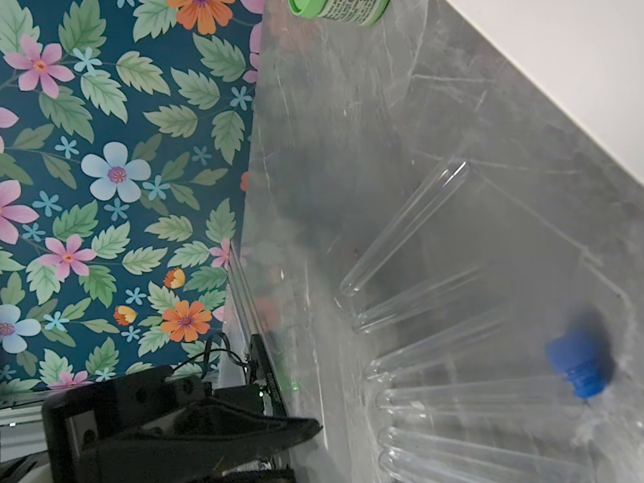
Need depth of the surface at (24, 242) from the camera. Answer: 27.0 inches
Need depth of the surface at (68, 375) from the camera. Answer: 32.3 inches
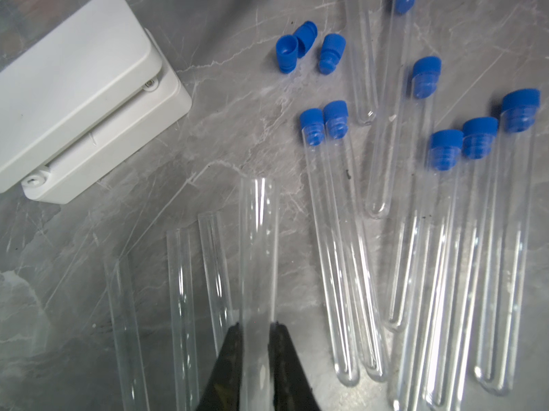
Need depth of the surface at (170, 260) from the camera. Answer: 6.5 inches
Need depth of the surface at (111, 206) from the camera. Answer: 7.0 inches
